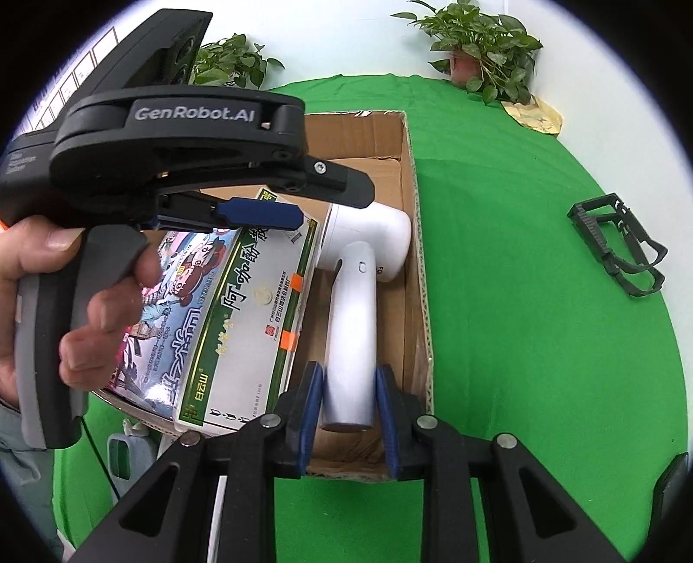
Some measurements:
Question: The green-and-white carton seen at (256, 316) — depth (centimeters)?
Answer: It's roughly 15.5 centimeters from the lens.

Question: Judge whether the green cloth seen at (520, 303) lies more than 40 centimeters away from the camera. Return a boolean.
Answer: false

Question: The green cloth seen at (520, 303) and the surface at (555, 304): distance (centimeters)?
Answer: About 4.1 centimeters, straight-line.

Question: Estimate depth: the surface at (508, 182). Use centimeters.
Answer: The surface at (508, 182) sits about 28.8 centimeters away.

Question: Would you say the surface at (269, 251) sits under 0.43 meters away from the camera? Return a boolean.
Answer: true

